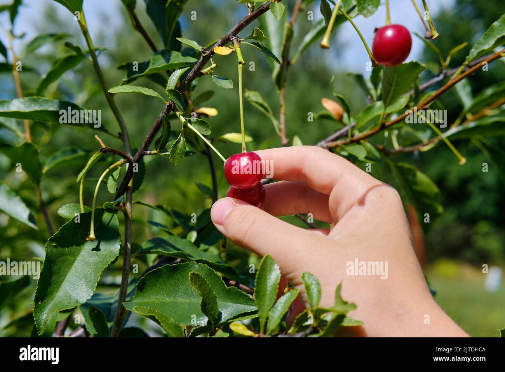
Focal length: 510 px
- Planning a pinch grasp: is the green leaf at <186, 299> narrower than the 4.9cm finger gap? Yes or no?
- yes
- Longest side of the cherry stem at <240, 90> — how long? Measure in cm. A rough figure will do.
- Roughly 5cm at its longest.
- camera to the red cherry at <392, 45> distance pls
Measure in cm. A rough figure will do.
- Maybe 22cm.
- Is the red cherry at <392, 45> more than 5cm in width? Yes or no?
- no
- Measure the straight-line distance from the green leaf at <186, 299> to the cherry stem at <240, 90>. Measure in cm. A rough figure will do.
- It's about 11cm.
